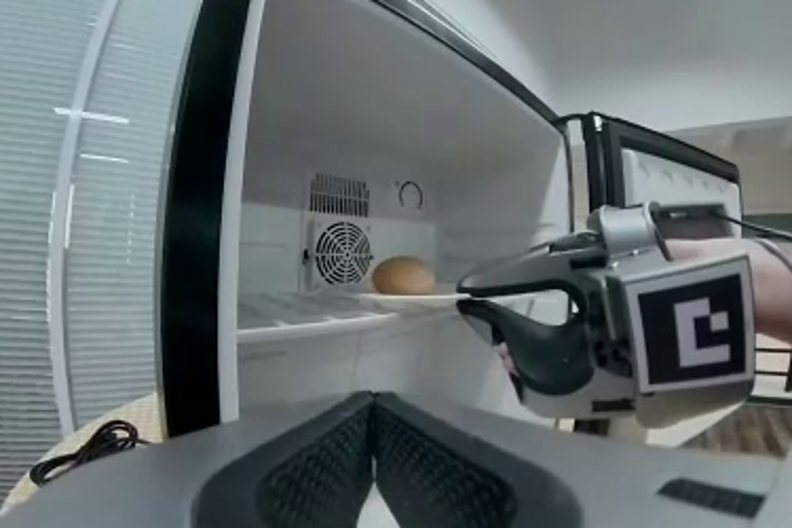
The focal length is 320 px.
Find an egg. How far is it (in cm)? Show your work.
Pixel: (404, 275)
Edge pixels: (372, 275), (434, 275)
Span in pixels = 434 - 372 = 62 px
True span: about 5.7 cm
Depth = focal length * true span / span in pixels = 320 * 5.7 / 62 = 29.4 cm
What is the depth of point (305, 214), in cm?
37.2
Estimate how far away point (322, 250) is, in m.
0.377
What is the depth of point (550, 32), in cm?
247.7
